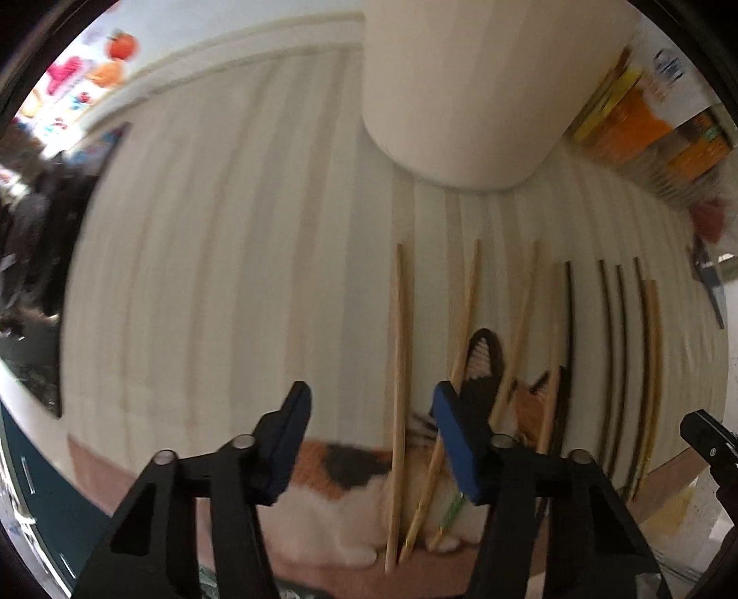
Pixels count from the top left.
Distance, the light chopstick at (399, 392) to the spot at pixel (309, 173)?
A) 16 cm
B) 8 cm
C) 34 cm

A)

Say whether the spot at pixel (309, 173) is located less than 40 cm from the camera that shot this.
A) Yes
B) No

A)

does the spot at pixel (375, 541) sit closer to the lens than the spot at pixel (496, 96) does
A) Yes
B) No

B)

